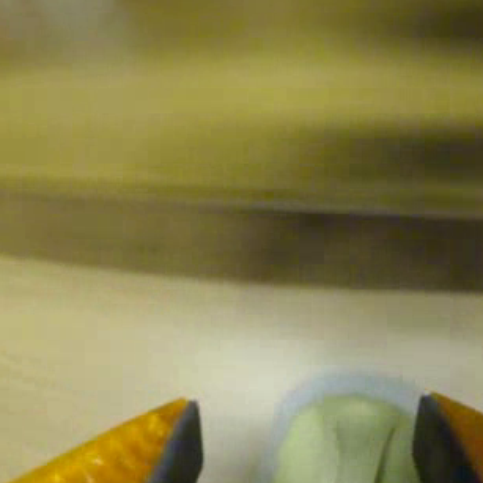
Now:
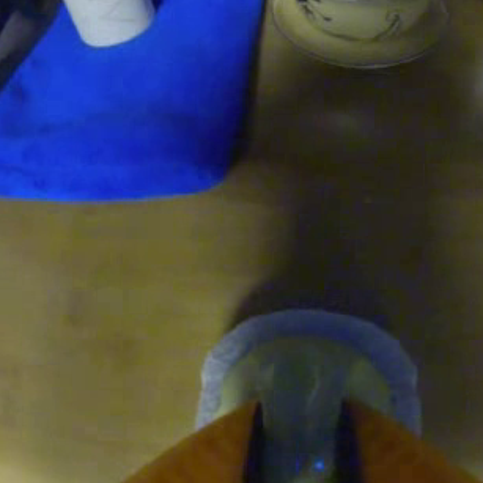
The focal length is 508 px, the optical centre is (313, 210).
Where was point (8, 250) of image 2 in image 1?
out of view
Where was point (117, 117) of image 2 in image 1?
out of view
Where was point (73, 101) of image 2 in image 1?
out of view
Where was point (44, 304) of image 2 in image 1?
out of view
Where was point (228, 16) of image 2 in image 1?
out of view
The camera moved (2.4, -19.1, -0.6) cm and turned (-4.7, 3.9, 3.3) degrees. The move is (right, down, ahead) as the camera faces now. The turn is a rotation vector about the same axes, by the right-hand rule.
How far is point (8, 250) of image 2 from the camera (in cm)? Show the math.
Same point in image 1: out of view, so can't triangulate
Estimated depth ~ 20.5 cm
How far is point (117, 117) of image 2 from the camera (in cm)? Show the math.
Same point in image 1: out of view, so can't triangulate
Estimated depth ~ 21.4 cm
